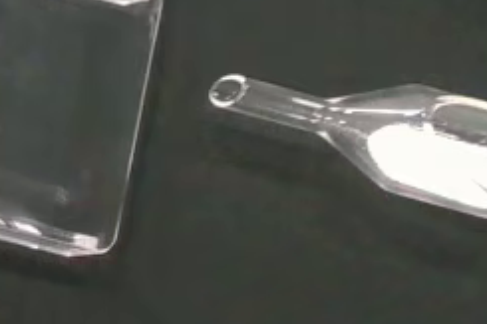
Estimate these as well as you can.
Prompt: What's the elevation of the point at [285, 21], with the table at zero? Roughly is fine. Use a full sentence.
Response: The point at [285, 21] is 0 inches above the table.

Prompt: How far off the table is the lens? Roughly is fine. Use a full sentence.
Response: The camera is 14 inches above the table.

